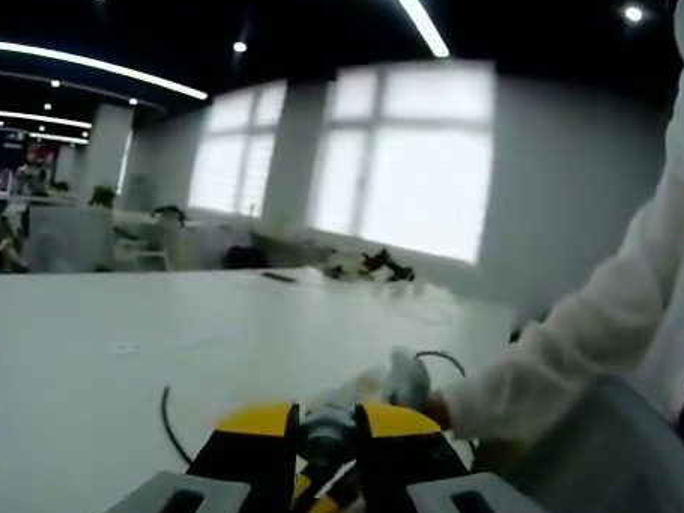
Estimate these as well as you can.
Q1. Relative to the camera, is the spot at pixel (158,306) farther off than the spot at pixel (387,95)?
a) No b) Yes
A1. a

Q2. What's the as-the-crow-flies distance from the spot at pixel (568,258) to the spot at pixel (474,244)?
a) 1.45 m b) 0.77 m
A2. b

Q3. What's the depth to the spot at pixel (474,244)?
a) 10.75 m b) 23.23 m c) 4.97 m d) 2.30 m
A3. d

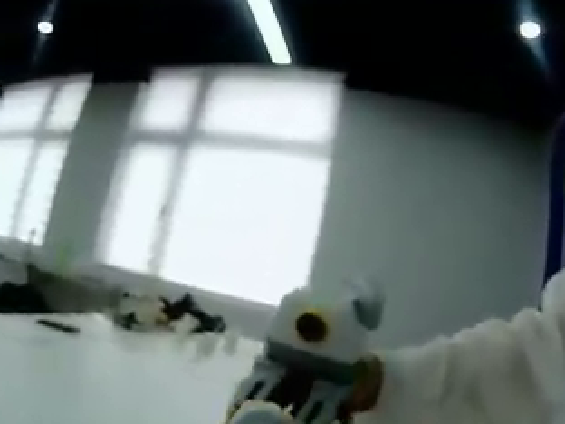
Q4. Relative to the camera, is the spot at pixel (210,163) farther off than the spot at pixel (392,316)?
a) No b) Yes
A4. b

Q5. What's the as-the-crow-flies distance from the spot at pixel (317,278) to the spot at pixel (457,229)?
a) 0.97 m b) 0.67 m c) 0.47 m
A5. a

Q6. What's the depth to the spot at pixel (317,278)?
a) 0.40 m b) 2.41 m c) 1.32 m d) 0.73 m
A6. b

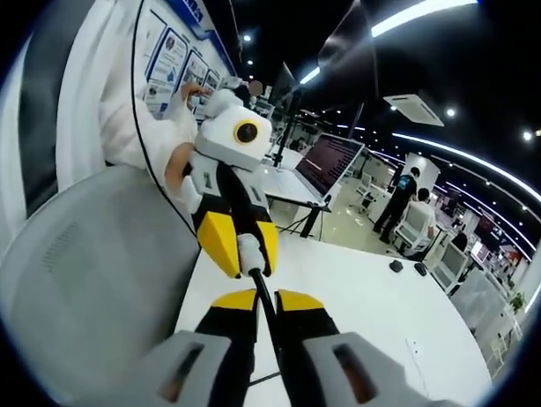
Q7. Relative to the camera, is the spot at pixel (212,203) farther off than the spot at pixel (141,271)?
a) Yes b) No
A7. b

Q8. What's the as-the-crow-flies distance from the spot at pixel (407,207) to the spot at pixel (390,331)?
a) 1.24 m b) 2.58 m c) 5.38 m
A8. b

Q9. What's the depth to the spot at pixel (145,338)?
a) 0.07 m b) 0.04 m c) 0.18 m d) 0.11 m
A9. c

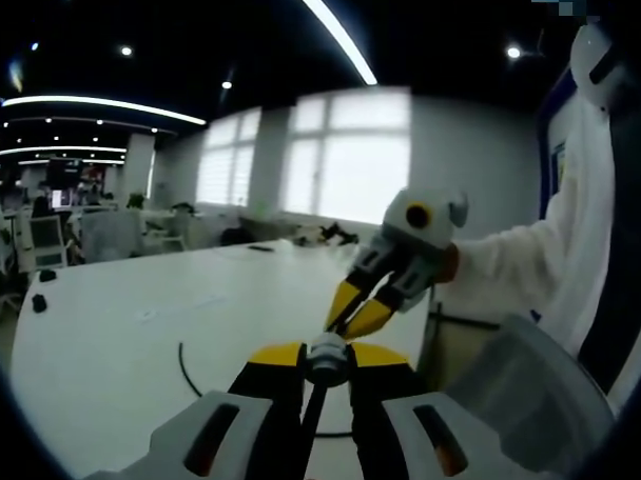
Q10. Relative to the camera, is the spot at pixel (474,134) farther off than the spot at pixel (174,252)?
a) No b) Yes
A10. a

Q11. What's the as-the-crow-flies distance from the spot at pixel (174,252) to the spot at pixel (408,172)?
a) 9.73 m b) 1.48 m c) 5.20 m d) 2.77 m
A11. d

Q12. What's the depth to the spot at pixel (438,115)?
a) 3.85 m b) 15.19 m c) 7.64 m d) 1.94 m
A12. d

